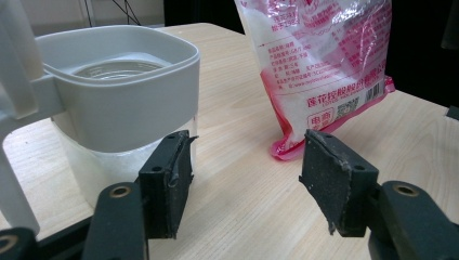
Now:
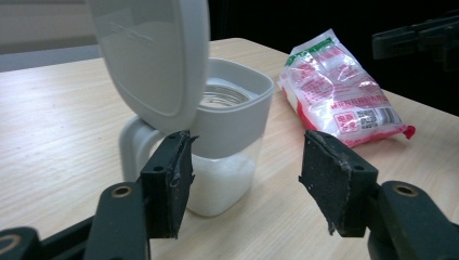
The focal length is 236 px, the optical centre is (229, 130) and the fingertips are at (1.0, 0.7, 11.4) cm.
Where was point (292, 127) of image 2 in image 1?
[250, 115]
